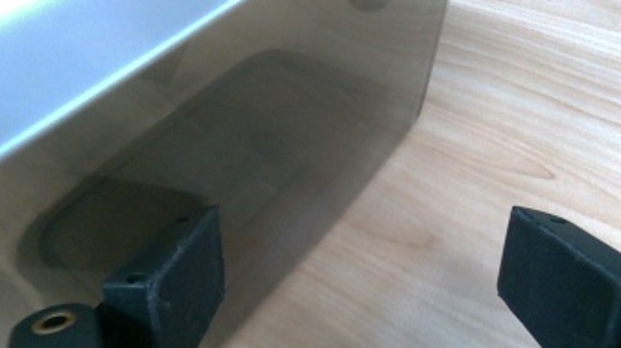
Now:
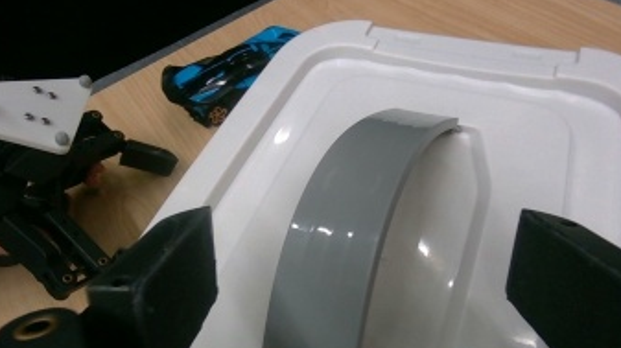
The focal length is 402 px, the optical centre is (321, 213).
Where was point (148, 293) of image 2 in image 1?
on the gripper
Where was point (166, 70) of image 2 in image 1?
out of view
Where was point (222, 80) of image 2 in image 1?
out of view
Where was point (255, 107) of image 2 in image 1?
out of view
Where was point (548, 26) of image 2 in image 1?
out of view
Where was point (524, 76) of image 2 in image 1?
out of view
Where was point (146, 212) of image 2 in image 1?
out of view
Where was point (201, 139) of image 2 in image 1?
out of view
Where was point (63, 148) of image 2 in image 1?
out of view
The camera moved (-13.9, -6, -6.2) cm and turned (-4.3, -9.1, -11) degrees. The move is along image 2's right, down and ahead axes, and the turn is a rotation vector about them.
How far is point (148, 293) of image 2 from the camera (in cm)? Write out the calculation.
Same point in image 1: it moves with the camera, so can't triangulate
Depth by eye ≈ 6.2 cm
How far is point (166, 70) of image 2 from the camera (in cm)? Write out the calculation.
Same point in image 1: out of view, so can't triangulate
Depth by eye ≈ 36.8 cm
